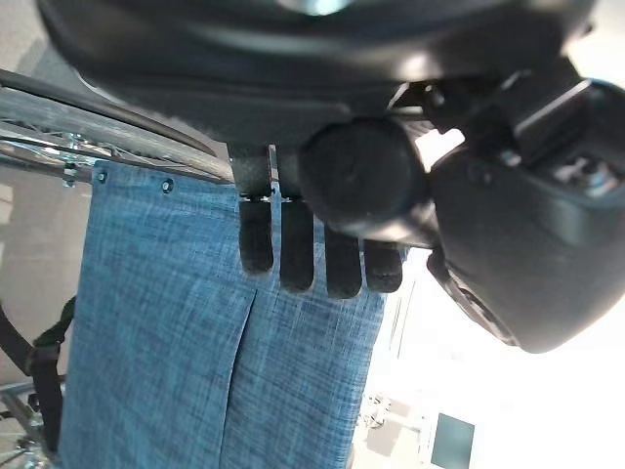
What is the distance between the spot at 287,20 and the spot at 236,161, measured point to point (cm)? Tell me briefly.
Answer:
Straight-line distance, the spot at 287,20 to the spot at 236,161: 9 cm.
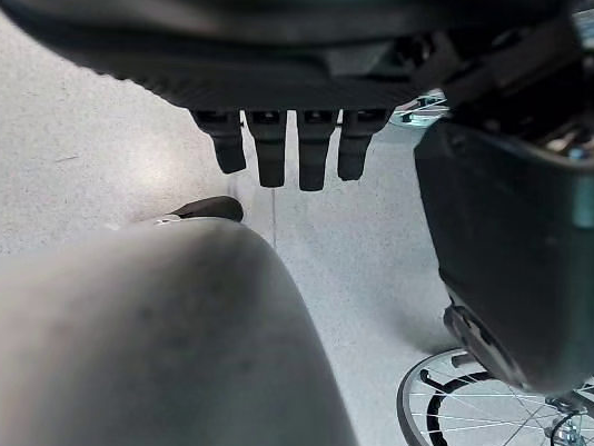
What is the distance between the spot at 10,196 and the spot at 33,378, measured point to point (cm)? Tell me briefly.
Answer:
Straight-line distance, the spot at 10,196 to the spot at 33,378: 57 cm.
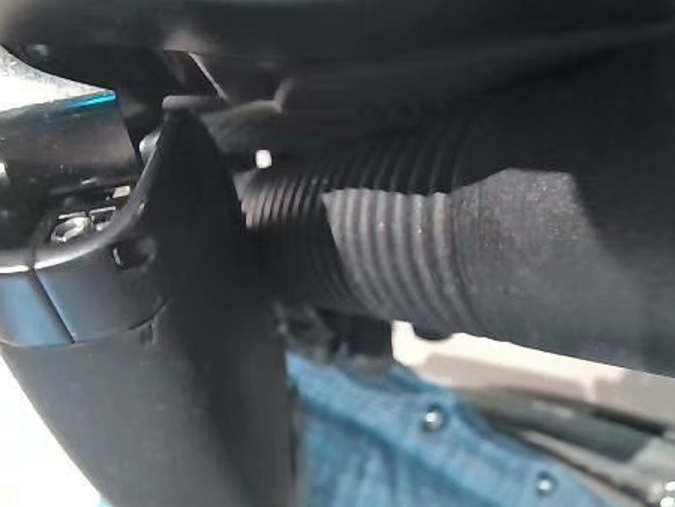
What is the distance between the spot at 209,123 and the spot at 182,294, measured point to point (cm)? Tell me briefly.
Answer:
Straight-line distance, the spot at 209,123 to the spot at 182,294: 3 cm.
